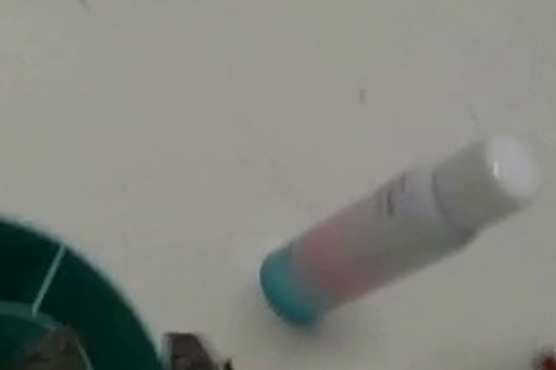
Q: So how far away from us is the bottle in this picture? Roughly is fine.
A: roughly 406 mm
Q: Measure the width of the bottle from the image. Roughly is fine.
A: roughly 42 mm
